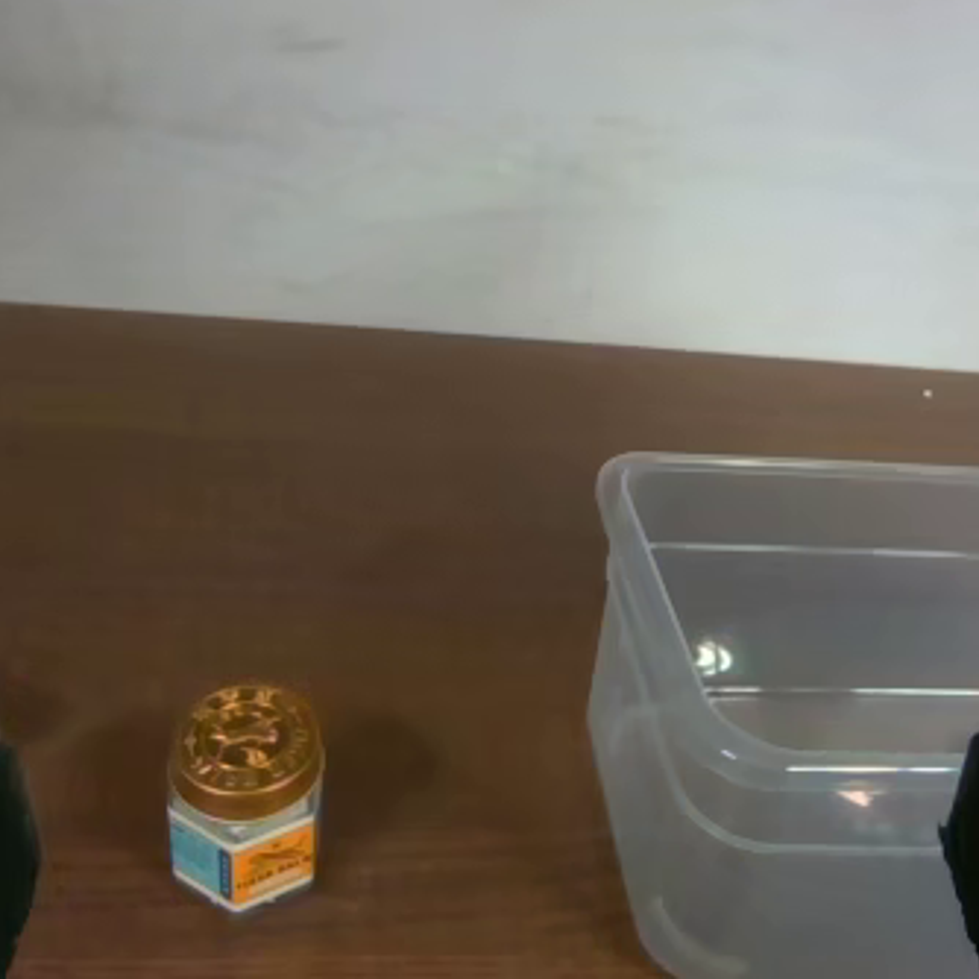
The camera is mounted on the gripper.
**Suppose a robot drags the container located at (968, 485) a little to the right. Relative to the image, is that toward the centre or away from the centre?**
Away from the centre.

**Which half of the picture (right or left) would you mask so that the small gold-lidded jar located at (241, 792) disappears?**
Left.

